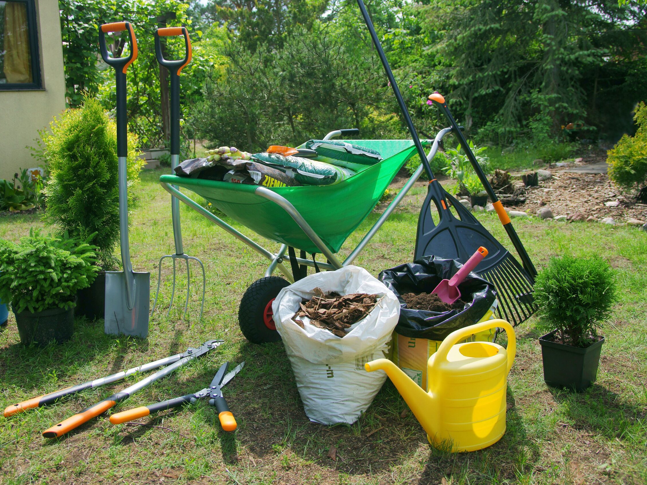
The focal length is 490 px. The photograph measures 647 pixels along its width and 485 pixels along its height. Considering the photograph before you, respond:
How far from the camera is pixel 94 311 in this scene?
278 cm

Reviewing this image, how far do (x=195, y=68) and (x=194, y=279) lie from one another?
7.92 m

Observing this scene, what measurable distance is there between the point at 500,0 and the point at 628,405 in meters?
8.86

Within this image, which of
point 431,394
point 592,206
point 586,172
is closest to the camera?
point 431,394

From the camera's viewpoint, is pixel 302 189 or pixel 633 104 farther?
pixel 633 104

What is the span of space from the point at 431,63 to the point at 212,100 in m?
7.41

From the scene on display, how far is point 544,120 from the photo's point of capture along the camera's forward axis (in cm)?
879

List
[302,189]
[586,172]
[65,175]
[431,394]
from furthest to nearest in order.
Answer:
[586,172] > [65,175] > [302,189] > [431,394]

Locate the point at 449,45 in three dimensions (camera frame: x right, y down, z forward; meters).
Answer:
(2.37, -3.70, 9.36)

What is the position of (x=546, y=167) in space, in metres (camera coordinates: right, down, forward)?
(3.39, -1.14, 7.61)

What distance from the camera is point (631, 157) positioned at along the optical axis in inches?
199

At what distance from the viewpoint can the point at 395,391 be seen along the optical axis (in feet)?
6.80

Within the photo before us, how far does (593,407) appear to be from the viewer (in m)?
1.92

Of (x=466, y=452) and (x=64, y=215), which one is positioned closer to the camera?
(x=466, y=452)

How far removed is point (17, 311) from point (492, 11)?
9205 mm

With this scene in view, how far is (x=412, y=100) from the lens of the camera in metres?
7.91

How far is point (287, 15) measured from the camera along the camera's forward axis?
1303 cm

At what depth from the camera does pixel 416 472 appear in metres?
1.60

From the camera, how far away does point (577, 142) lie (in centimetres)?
894

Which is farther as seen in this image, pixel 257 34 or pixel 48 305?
pixel 257 34

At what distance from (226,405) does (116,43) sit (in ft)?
34.5

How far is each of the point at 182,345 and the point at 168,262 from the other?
60.9 inches

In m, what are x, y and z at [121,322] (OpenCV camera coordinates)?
(-1.05, 0.42, 2.54)
